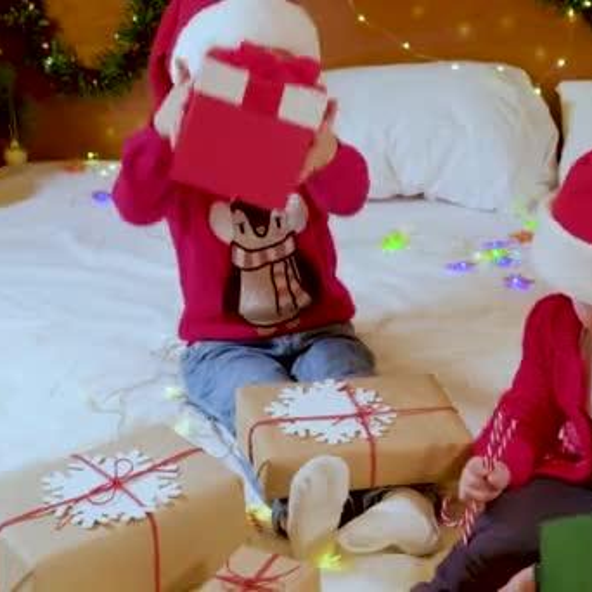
How much farther from the viewer is the white pillow near (449,132) than the kraft paper wrapped gift near (353,430) (metres)? Digits only.
0.98
Quick one: depth of pixel (521,424) (metres)? Digits only.
2.31
Distance from camera to pixel (438,210) minus distance to pixel (238,25): what is it (metres)? Digits only.
0.77
Estimate depth: pixel (359,122). Measure in metres. Digits only.
3.32
